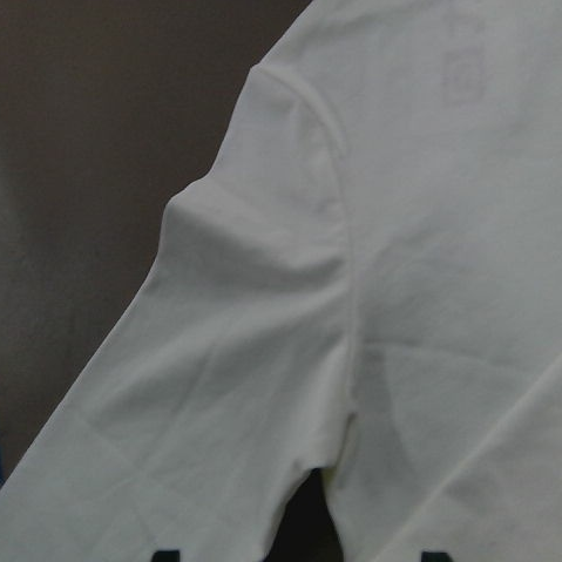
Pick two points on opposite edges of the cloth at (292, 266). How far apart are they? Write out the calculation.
Actual size ≈ 25.1 cm
Endpoints: (292, 26), (292, 493)
Size in the image = 493 − 26 = 467 px
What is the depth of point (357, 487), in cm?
24.9
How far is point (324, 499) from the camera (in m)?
0.26
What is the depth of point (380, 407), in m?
0.25
